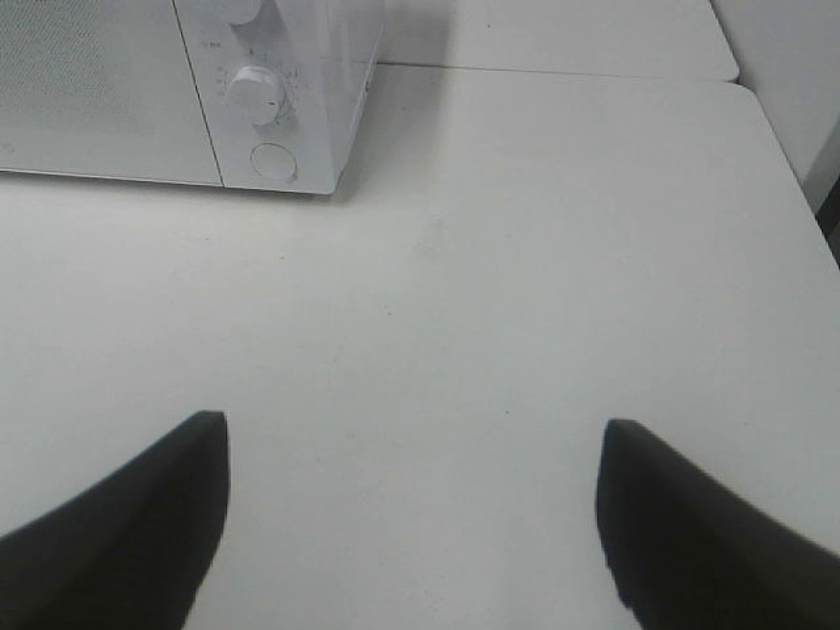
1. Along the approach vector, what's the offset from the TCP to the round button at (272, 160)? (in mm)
415 millimetres.
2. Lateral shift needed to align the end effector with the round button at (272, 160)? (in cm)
Left by 10.6 centimetres.
